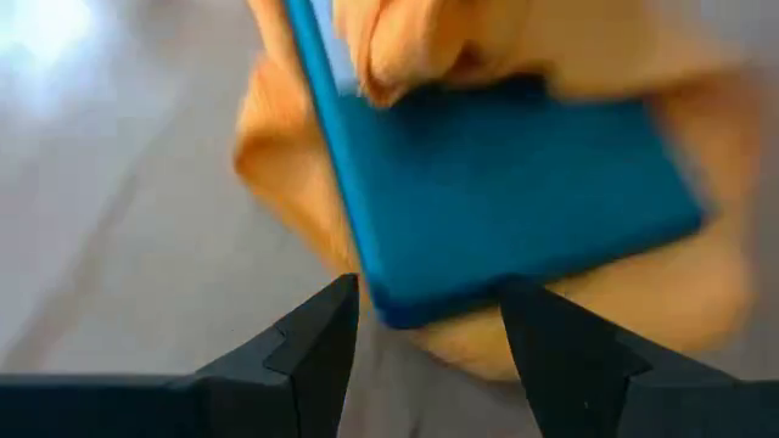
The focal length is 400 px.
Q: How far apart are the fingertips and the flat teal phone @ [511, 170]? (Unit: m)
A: 0.046 metres.
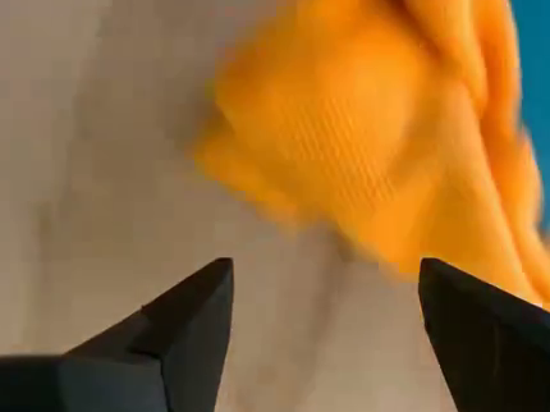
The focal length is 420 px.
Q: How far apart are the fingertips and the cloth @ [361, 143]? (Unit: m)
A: 0.041 metres.
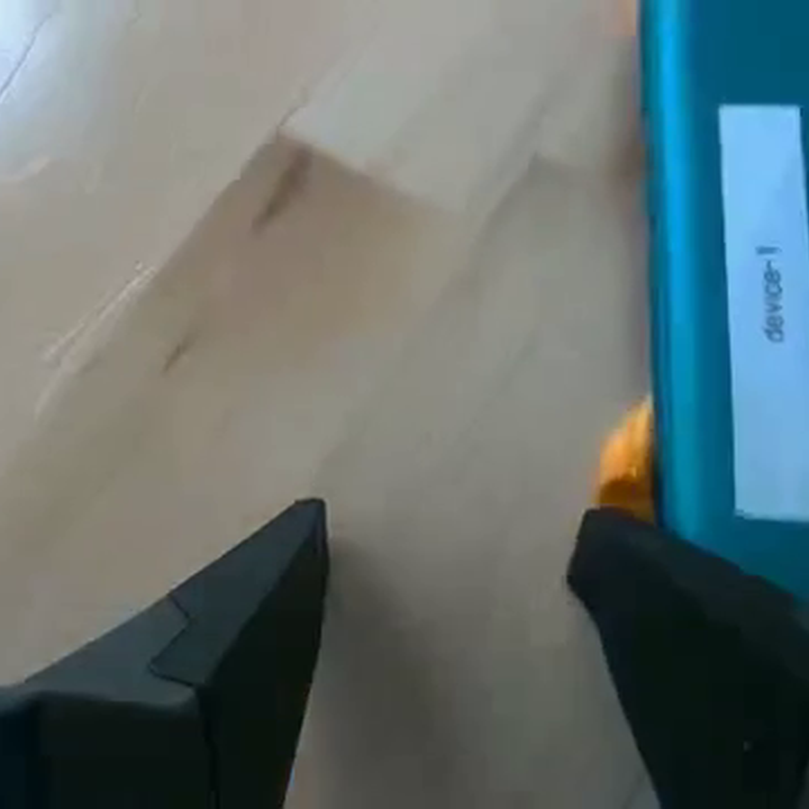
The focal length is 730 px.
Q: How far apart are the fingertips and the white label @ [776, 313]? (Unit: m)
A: 0.054 metres.
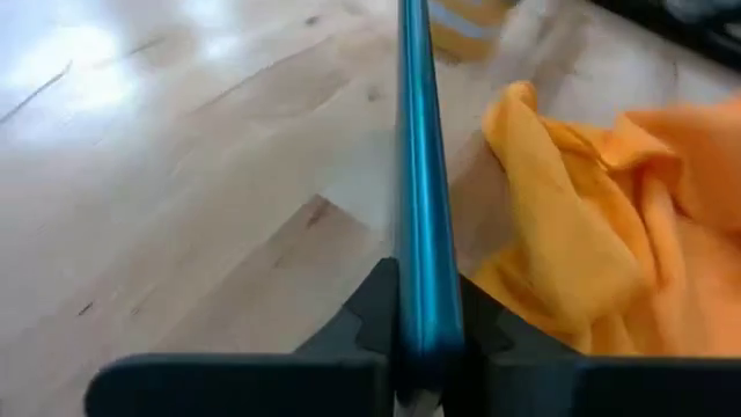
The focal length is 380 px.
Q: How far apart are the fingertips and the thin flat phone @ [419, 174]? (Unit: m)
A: 0.038 metres.
